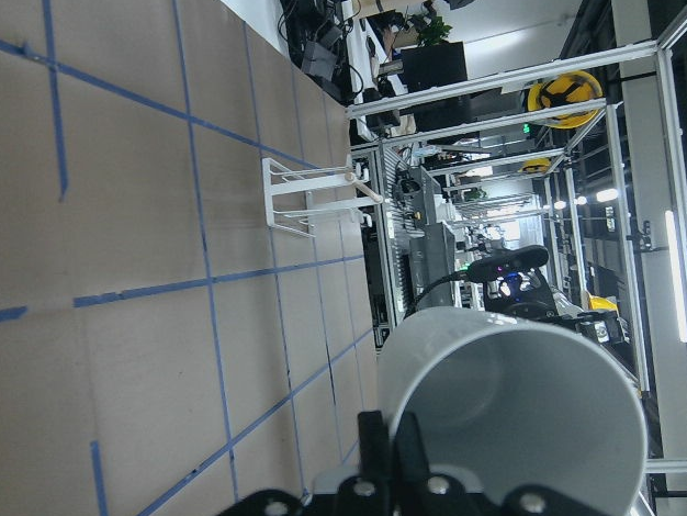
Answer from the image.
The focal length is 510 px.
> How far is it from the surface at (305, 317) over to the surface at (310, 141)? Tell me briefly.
Looks like 18.0 inches.
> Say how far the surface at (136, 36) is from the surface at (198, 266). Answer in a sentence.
I'd say 12.0 inches.
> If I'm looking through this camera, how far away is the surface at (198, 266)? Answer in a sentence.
I'd say 28.2 inches.
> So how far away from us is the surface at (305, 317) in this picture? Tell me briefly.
Maybe 42.8 inches.
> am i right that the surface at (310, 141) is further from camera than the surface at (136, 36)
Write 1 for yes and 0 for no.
1
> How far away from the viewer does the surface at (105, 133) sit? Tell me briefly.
Somewhere near 22.5 inches.
